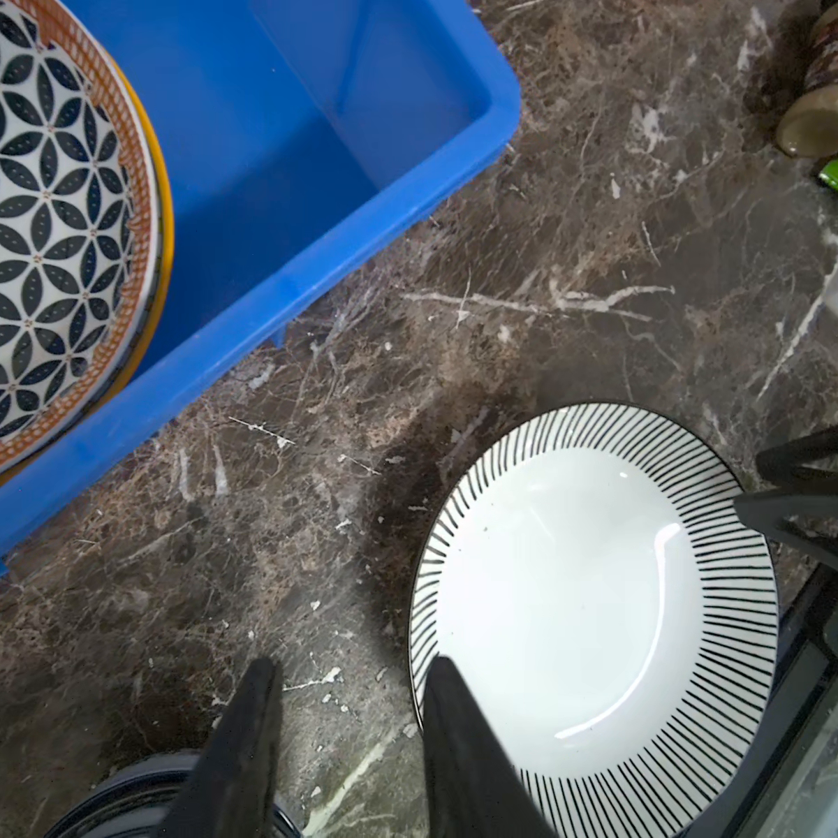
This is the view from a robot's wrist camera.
Because of the striped plate seen at 594,616, which side of the frame is the risky lane, right or left?
right

If the robot was trying to centre the yellow-edged plate seen at 165,217, did its aim overshoot to the left?
no

